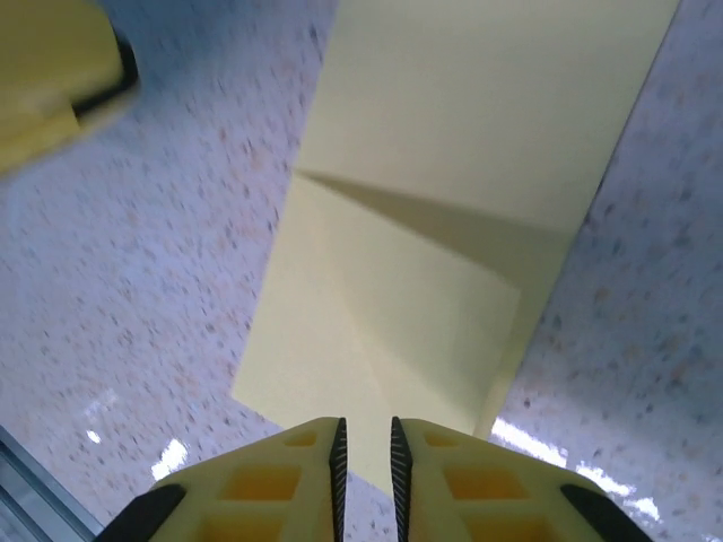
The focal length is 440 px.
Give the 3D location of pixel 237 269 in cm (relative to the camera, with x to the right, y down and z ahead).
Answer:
(-5.0, -0.2, 17.5)

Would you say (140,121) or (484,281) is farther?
(140,121)

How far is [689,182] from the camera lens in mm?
108

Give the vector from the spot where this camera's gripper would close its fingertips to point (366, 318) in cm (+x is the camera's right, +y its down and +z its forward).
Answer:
(0.0, -2.0, 5.8)

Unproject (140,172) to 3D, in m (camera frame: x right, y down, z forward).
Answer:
(-0.099, -0.046, 0.196)

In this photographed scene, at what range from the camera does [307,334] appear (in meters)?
0.16

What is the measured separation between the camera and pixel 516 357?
0.13 m

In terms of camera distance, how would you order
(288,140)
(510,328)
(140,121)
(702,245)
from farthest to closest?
1. (140,121)
2. (288,140)
3. (510,328)
4. (702,245)

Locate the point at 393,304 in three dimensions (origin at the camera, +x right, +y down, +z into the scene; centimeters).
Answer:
(1.0, 0.9, 14.6)

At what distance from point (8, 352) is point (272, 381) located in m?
0.20

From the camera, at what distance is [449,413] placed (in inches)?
5.53

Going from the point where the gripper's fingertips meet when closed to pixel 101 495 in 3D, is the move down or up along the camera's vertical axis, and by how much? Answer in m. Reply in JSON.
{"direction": "down", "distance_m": 0.081}

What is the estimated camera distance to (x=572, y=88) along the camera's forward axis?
11.7 centimetres

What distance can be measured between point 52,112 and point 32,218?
176 mm

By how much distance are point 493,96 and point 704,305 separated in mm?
78

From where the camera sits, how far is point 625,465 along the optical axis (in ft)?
0.39

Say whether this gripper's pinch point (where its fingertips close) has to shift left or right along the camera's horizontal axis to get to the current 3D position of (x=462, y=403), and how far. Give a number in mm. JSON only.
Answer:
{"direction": "right", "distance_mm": 30}

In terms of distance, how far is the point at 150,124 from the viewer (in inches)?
7.50

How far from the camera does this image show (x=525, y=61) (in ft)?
0.40

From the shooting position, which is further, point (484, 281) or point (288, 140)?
point (288, 140)

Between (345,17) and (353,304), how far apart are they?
3.76 inches

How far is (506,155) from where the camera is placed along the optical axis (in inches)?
4.97

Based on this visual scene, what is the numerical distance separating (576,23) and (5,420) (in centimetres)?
35.3

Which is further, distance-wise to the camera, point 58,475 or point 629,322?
point 58,475

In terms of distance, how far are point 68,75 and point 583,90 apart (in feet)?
0.41

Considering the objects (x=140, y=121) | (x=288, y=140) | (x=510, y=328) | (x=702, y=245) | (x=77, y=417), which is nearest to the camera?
(x=702, y=245)

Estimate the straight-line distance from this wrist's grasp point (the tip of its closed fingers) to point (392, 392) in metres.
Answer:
0.06
